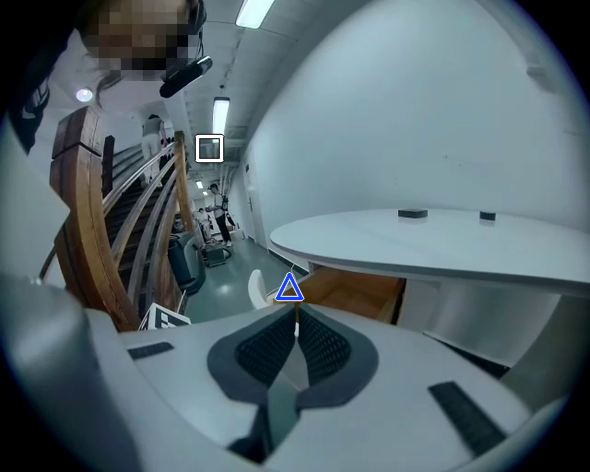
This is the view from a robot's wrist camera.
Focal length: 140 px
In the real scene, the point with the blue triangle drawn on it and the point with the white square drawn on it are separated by 344.1 centimetres, point to point.
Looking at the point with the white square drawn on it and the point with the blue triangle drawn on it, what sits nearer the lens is the point with the blue triangle drawn on it.
